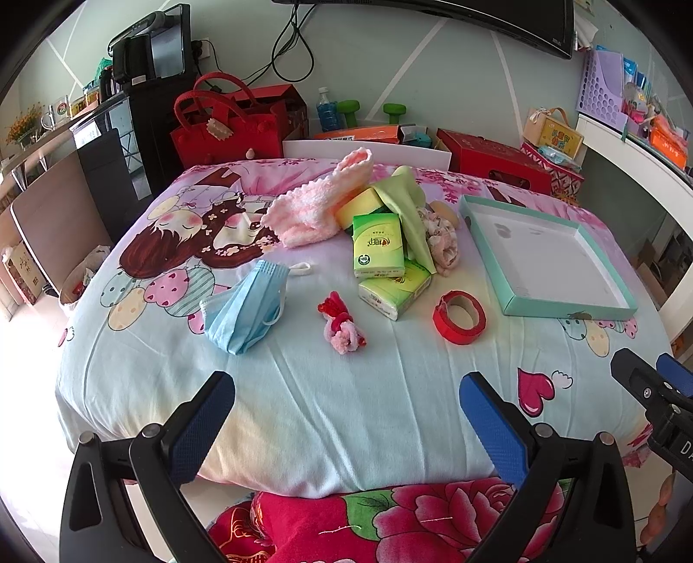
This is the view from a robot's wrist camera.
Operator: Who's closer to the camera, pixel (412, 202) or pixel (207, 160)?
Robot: Pixel (412, 202)
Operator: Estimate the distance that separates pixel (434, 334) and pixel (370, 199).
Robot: 0.16 meters
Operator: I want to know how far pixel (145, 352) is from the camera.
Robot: 0.21 meters
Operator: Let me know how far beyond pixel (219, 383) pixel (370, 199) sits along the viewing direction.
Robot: 0.18 meters
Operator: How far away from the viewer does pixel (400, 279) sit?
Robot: 0.26 meters
